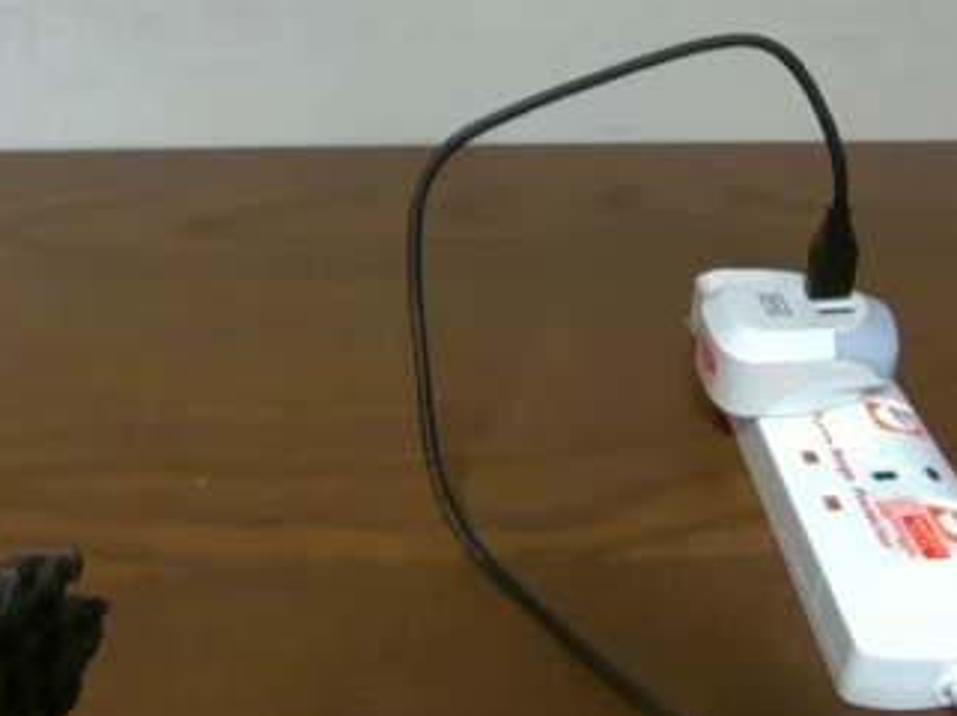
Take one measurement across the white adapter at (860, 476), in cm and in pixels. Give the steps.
True span ≈ 6.3 cm
Endpoints: (771, 516), (935, 444)
Span in the image = √((935 - 771)² + (516 - 444)²) = 179 px
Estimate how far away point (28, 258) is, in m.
0.485
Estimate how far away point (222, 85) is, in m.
0.591
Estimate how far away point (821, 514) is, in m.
0.308
